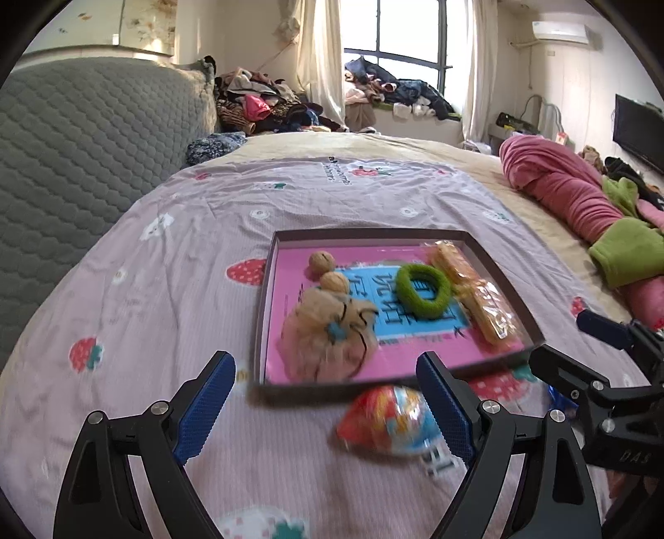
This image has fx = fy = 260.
strawberry-print sheet pixel: (166, 290)
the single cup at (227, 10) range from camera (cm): not in this picture
the shallow pink-bottomed box tray at (265, 290) depth from viewpoint (cm): 27
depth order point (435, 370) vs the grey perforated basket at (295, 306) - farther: can't see any grey perforated basket
point (141, 283) to point (132, 203) dist (cm): 49
viewer distance to point (326, 452) (cm): 17
